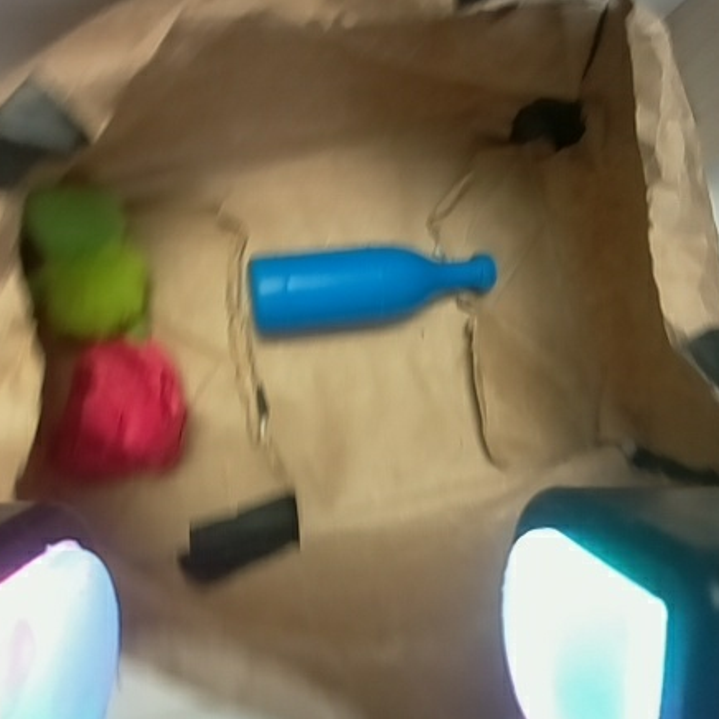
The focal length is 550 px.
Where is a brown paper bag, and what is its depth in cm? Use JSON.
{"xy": [291, 96], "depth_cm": 23.3}
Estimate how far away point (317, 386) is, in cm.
25.0
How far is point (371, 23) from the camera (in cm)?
18.3
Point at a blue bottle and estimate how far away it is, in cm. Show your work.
Location: (338, 289)
Edge pixels: (251, 297), (496, 276)
Apparent size = √((496 - 251)² + (297 - 276)²) = 246 px
Real size ≈ 11.0 cm
Distance = focal length × real size / apparent size = 550 × 11.0 / 246 = 24.6 cm
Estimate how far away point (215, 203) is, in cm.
25.5
